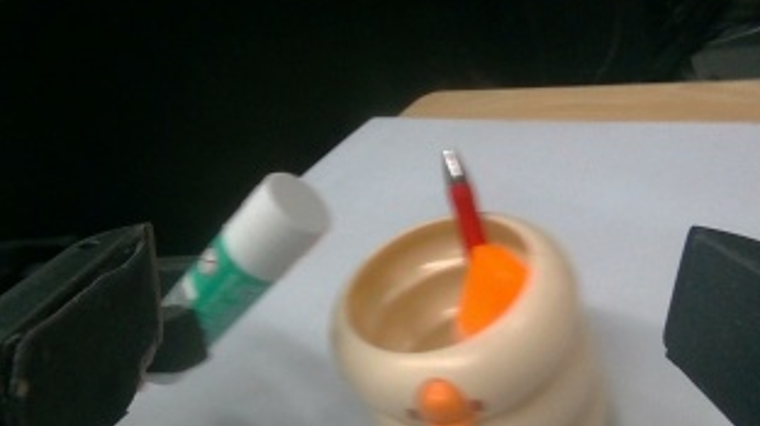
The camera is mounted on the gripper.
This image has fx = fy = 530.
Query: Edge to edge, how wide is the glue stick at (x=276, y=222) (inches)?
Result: 0.9 inches
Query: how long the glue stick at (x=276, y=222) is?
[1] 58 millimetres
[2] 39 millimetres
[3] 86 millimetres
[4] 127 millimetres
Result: [1]
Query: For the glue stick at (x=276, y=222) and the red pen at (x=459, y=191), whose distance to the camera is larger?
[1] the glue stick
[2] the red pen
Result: [2]
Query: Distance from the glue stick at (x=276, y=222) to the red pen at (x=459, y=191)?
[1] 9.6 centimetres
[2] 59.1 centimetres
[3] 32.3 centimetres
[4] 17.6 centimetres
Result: [1]
